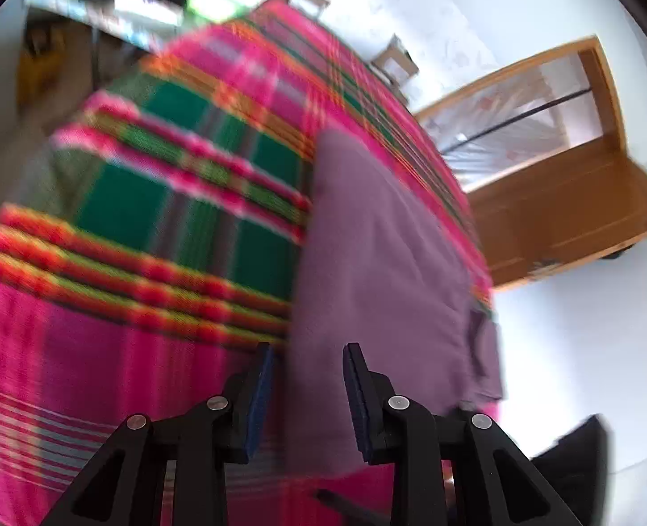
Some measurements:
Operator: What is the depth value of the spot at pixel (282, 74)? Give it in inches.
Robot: 8.4 in or so.
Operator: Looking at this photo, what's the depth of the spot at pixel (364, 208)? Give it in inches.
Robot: About 6.2 in.
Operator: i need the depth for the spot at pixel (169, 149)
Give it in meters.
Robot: Looks like 0.113 m.
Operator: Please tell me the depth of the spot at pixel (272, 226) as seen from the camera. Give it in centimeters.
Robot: Looks like 14.7 cm.
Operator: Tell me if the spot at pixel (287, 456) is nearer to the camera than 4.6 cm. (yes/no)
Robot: No
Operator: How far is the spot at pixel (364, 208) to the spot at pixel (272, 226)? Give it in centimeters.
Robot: That's roughly 5.4 cm.
